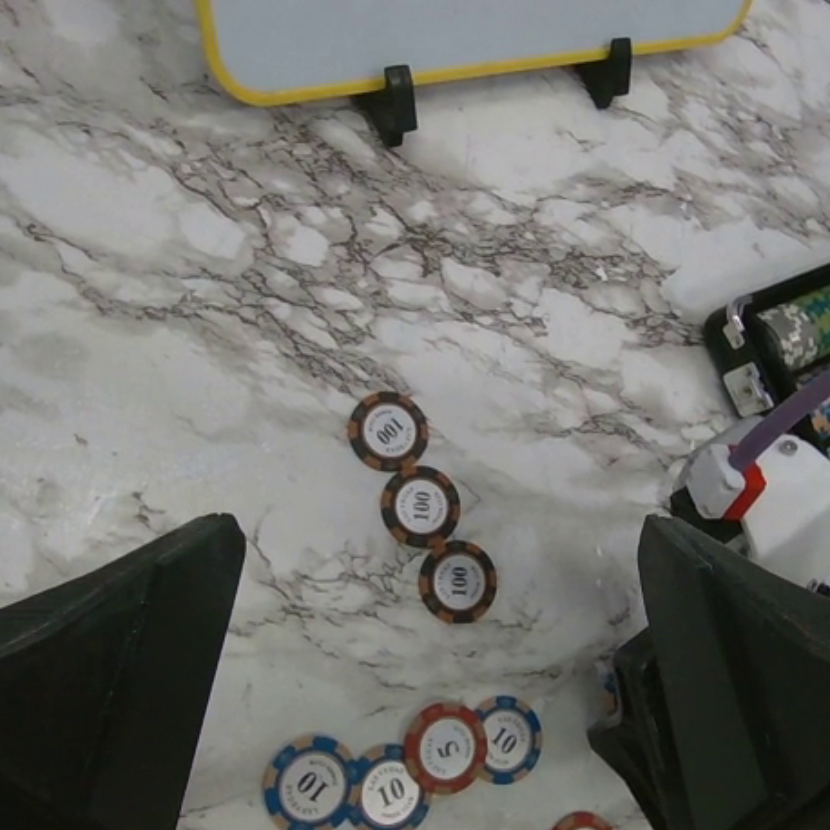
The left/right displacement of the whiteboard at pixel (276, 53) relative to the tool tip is 0.083 metres left.
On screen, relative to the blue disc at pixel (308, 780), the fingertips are higher.
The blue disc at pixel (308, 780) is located 0.209 metres from the end effector's fingertips.
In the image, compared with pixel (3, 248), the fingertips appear lower.
